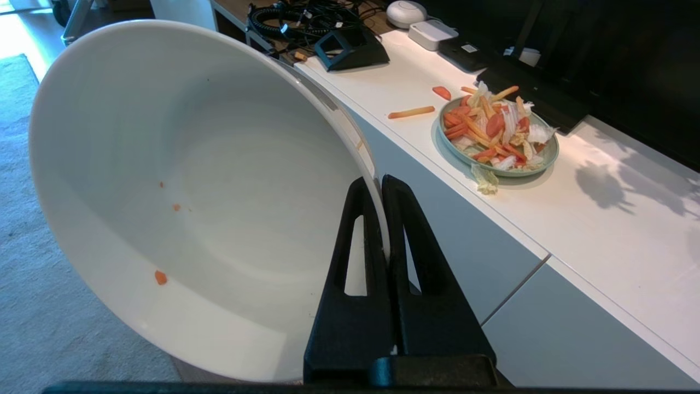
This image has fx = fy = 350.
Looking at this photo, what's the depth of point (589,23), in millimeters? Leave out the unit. 614
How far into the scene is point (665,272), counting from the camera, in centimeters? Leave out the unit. 45.0
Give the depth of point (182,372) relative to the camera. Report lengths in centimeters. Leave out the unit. 70.8
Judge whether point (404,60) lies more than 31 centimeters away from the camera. Yes.
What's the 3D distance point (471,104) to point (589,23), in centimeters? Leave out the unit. 25.8
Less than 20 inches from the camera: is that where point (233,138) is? Yes.
